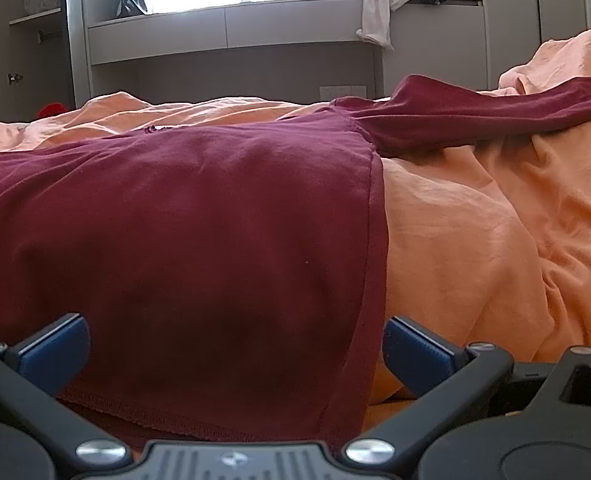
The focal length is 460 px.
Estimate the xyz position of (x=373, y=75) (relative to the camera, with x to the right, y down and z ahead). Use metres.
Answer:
(0.426, -0.849, 2.288)

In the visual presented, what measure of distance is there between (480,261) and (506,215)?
55mm

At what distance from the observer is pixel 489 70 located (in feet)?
5.75

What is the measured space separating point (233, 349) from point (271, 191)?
3.93 inches

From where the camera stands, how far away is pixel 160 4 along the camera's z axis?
239.1 centimetres

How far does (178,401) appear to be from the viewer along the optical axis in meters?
0.21

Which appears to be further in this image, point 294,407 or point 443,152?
point 443,152

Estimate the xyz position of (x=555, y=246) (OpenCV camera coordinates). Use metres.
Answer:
(0.180, 0.007, 0.282)

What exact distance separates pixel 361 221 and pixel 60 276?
0.17 m

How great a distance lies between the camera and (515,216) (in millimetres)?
273

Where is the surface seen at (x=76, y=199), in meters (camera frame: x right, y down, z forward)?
(-0.132, -0.024, 0.256)

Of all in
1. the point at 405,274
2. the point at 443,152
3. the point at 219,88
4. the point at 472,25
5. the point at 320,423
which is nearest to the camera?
the point at 320,423

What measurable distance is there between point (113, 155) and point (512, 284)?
269 mm

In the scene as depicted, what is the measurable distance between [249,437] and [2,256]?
17.1cm

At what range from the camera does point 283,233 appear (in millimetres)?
253

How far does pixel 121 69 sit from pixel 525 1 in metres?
2.04

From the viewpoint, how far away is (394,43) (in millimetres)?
1755

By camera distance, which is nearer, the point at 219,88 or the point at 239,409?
the point at 239,409

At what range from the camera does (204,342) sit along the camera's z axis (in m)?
0.22

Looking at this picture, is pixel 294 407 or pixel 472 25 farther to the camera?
pixel 472 25

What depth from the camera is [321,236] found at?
25.0cm

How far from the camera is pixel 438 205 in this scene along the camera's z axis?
27.9 centimetres

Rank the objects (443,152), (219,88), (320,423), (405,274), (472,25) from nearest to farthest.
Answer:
1. (320,423)
2. (405,274)
3. (443,152)
4. (472,25)
5. (219,88)
